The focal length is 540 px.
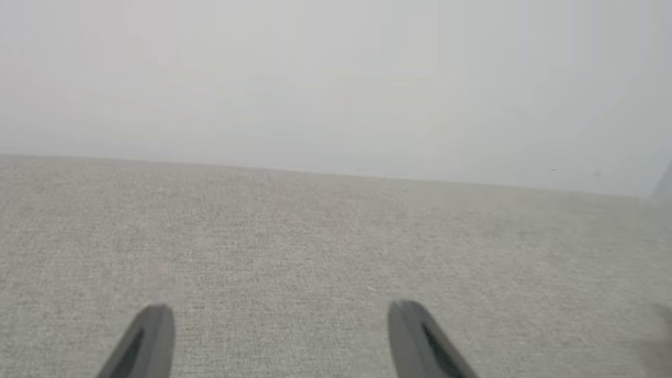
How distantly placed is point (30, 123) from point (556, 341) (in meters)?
0.520

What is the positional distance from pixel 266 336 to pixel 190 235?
97 mm

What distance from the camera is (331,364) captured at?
24.4 centimetres

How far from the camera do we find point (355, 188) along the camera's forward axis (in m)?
0.412

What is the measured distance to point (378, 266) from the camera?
0.321 m

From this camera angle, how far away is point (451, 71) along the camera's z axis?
642 millimetres

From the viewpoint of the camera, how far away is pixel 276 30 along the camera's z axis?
565mm

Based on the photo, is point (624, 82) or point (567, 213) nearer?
point (567, 213)

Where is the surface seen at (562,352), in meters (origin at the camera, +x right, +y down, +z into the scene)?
(0.117, 0.085, 0.284)

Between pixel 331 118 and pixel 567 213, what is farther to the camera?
pixel 331 118

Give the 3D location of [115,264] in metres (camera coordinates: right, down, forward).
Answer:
(-0.120, 0.041, 0.283)

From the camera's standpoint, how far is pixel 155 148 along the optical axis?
58.6cm

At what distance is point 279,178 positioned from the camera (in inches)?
15.97

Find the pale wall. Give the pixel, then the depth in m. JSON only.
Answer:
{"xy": [135, 0], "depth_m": 0.515}

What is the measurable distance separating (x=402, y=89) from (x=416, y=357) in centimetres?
57.0

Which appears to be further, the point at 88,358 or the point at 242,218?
the point at 242,218

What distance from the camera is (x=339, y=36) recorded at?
0.586m

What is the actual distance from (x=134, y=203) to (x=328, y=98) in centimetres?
32.0
